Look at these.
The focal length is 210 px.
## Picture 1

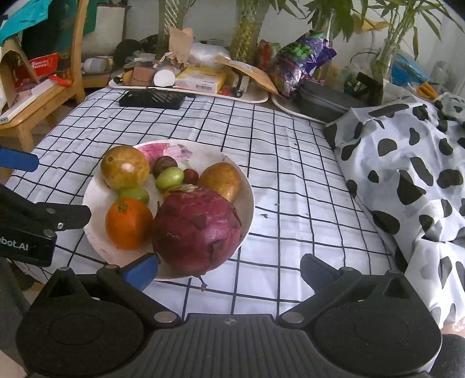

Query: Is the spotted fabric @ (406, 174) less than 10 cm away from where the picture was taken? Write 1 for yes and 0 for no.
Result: 0
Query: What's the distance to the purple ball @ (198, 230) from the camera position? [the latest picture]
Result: 16 cm.
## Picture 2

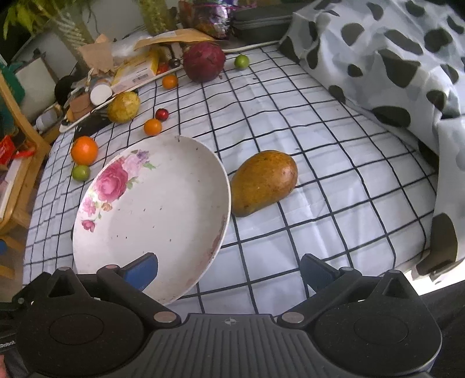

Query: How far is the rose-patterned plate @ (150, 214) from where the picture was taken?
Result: 23 cm.
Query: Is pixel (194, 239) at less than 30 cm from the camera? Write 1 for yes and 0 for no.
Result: 1
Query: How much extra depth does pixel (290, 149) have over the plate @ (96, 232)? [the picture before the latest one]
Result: 18 cm.
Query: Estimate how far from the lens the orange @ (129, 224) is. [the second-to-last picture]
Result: 18 cm.
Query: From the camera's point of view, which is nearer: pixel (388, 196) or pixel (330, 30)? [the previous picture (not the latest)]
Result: Pixel (388, 196).
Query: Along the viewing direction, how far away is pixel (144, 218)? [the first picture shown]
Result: 19 cm.
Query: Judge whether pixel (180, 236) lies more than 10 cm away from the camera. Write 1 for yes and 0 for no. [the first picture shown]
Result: 1
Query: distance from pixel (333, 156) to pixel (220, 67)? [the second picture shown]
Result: 24 cm.
